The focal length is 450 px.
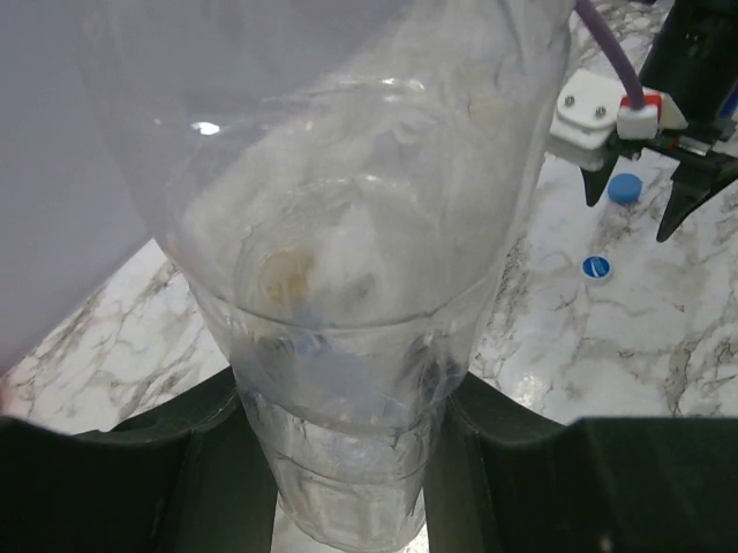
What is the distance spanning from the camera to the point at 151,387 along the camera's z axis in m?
0.527

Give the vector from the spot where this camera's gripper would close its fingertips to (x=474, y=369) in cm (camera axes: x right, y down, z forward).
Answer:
(10.6, 6.6, 29.0)

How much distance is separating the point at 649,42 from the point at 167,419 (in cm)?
73.6

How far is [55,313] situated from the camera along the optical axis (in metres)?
0.618

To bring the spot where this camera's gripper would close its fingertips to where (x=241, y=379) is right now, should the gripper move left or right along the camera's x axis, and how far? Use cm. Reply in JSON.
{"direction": "left", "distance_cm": 2.3}

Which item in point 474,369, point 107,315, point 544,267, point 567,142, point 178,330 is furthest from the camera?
point 107,315

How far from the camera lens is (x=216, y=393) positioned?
9.2 cm

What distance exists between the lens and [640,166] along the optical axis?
50.1 centimetres

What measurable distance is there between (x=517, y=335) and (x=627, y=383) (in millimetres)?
103

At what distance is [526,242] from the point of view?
0.492 metres

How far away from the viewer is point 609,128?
0.249 meters

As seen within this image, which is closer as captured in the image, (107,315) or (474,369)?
(474,369)

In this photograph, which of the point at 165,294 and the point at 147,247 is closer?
the point at 165,294

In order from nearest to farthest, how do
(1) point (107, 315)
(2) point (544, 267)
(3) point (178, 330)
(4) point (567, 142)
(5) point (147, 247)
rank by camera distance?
(4) point (567, 142) → (2) point (544, 267) → (3) point (178, 330) → (1) point (107, 315) → (5) point (147, 247)

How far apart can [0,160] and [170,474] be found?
0.593 meters

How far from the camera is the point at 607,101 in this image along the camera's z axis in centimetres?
24.9

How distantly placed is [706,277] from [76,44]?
0.688 metres

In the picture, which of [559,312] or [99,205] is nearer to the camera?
[559,312]

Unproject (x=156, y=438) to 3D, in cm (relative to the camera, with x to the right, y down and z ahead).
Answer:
(-3.0, 2.2, 6.3)

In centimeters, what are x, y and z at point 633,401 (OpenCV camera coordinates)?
(22.7, 10.4, 38.8)

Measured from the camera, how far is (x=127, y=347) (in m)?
0.567

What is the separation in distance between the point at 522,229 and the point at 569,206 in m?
0.058

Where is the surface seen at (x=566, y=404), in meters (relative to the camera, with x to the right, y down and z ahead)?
(0.174, 0.110, 0.401)

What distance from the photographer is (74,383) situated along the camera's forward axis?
1.843 ft

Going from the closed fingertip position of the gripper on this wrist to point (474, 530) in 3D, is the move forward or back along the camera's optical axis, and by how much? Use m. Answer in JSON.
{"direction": "back", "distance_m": 0.082}

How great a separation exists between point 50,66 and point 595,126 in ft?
1.775

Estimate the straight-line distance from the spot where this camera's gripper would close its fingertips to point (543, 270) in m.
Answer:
0.372
